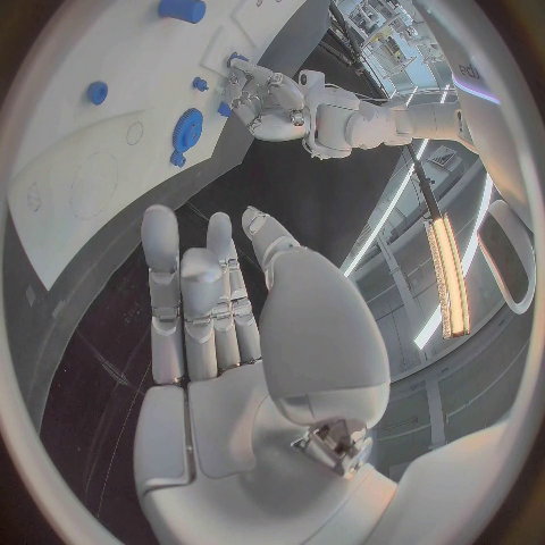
If I'm looking through this camera, how far away is the spot at pixel x=325, y=249? Round it.
Answer:
133 centimeters
How much deeper does the spot at pixel x=144, y=286 sit in the image than the spot at pixel x=144, y=204? Round it.
Answer:
44 centimeters
How far does the spot at pixel x=365, y=185 lie from the point of view of this shot? Round it.
Answer:
109 centimeters
Give an estimate of the distance between the spot at pixel x=301, y=208 and the spot at pixel x=365, y=185. Round it.
Answer:
62 centimeters
Hey, which is nearer the camera, the spot at pixel x=147, y=375 or the spot at pixel x=392, y=254?
Answer:
The spot at pixel x=147, y=375
